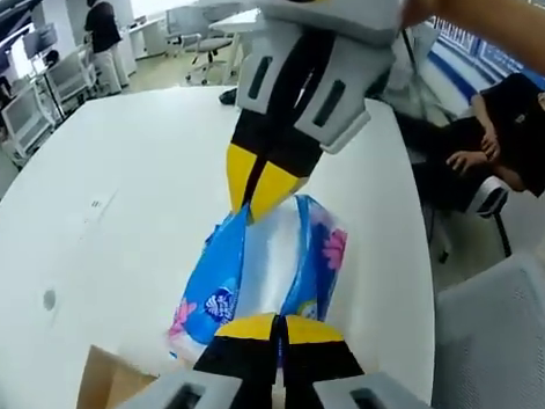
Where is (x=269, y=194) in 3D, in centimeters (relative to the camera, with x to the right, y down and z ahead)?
(-0.2, -0.6, 13.6)

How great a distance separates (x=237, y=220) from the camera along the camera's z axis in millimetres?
142

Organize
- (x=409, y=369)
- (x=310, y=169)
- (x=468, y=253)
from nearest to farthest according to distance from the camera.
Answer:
(x=310, y=169) < (x=409, y=369) < (x=468, y=253)

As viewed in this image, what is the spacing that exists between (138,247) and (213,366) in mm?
334

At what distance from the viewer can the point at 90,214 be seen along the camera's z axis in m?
0.379

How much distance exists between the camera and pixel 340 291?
28.9 centimetres

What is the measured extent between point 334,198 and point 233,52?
6.926 ft

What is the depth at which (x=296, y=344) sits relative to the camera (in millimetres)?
78

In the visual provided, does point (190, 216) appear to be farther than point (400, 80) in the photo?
No

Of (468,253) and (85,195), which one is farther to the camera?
(468,253)

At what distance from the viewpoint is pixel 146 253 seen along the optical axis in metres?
0.330

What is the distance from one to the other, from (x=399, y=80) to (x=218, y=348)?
65.24 inches

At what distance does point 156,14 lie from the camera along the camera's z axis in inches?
117.60

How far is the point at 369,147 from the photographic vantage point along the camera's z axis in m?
0.466

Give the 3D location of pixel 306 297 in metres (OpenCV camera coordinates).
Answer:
(0.018, 0.049, 0.122)

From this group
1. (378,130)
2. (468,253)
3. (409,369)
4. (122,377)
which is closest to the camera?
(122,377)

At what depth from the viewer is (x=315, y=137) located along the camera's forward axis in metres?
0.119

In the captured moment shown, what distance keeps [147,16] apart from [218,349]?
5051 millimetres

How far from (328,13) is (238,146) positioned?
0.087 meters

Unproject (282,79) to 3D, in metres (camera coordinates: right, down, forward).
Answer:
(0.005, -0.067, 0.120)

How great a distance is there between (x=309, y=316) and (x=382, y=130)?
508 mm

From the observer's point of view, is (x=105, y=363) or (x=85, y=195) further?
(x=85, y=195)

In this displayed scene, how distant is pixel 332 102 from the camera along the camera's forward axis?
11.2 centimetres
